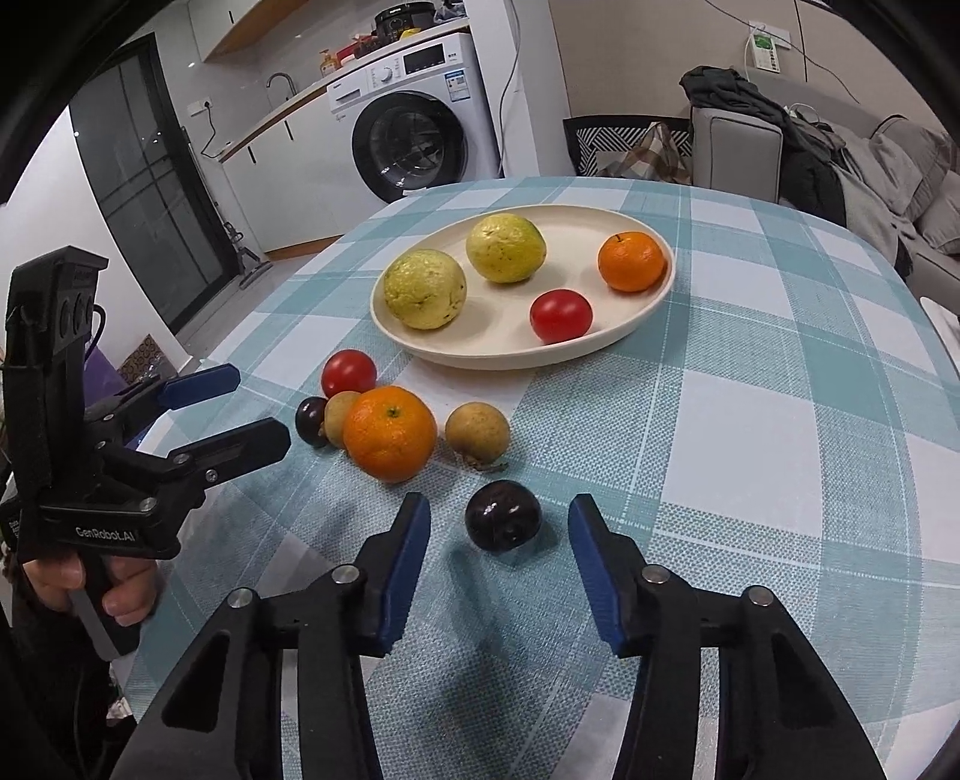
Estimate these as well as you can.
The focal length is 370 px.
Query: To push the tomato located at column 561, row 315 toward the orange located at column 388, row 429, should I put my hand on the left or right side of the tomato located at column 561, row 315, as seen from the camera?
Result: right
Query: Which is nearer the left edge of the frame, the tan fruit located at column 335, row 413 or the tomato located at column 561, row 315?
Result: the tan fruit
